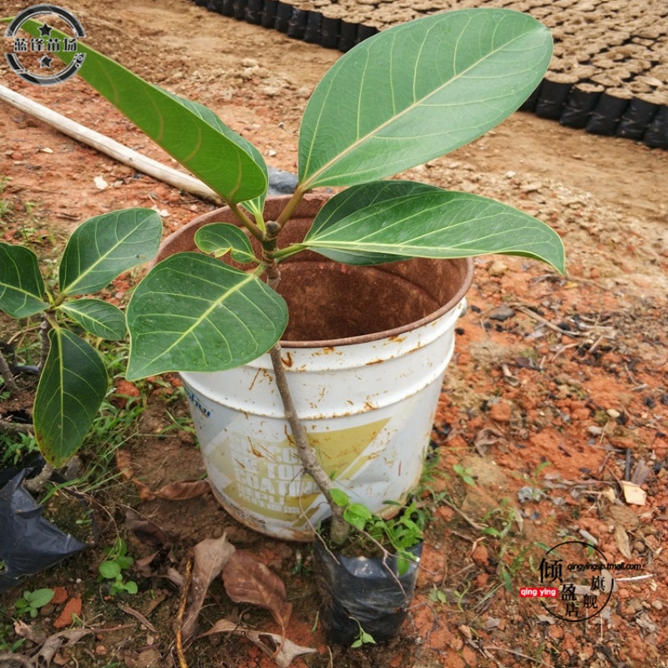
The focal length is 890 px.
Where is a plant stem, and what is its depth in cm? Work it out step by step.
Pixel: (301, 433)
Edge pixels: (269, 230), (336, 544)
Apparent size = √((336 − 269)² + (544 − 230)²) = 321 px
Actual size ≈ 30.5 cm
Distance from the camera = focal length × actual size / apparent size = 890 × 30.5 / 321 = 84.6 cm
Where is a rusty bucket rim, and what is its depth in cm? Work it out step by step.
Pixel: (334, 341)
Edge pixels: (171, 233), (442, 316)
Apparent size = √((442 − 171)² + (316 − 233)²) = 283 px
Actual size ≈ 26.4 cm
Distance from the camera = focal length × actual size / apparent size = 890 × 26.4 / 283 = 83.0 cm
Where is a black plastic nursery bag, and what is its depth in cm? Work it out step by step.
Pixel: (362, 594)
Edge pixels: (320, 591), (411, 598)
Apparent size = √((411 − 320)² + (598 − 591)²) = 91 px
Actual size ≈ 9.3 cm
Distance from the camera = focal length × actual size / apparent size = 890 × 9.3 / 91 = 91.0 cm
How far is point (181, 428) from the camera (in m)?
1.164
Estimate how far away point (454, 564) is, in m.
1.042
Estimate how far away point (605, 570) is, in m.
1.054
